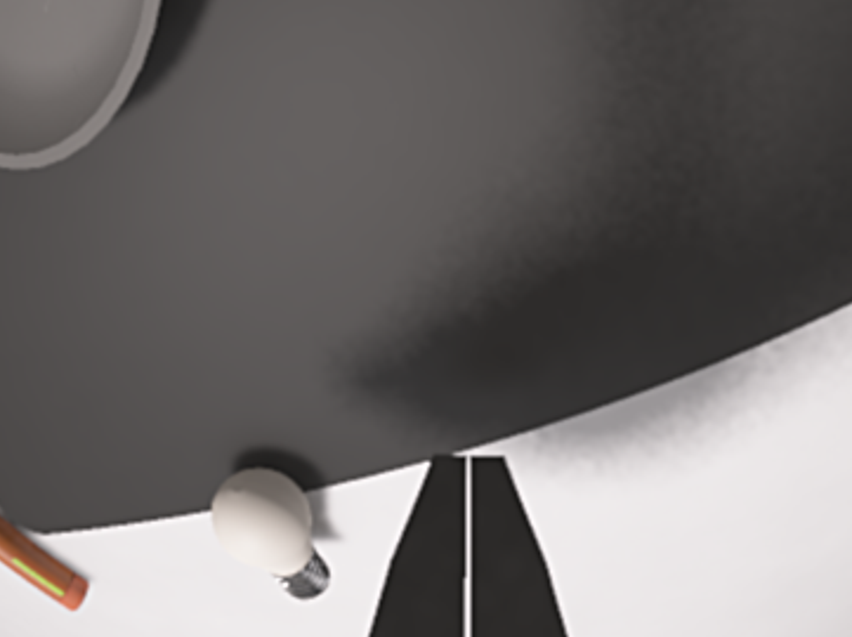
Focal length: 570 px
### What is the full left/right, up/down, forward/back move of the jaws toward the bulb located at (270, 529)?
5.2 centimeters to the left, then 2.5 centimeters down, then 0.5 centimeters back

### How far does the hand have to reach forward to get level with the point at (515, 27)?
2.2 centimeters

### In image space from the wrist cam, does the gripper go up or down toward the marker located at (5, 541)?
down

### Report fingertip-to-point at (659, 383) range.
5.5 centimeters

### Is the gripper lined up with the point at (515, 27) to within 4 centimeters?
no

